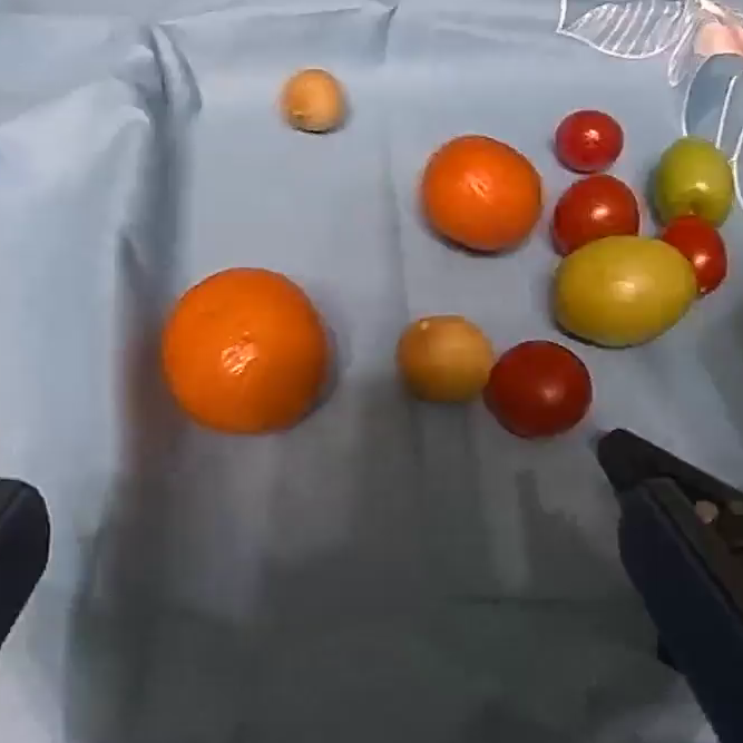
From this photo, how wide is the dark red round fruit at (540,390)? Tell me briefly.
Close to 2.8 cm.

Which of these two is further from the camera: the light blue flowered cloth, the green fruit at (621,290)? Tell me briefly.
The green fruit, I'd say.

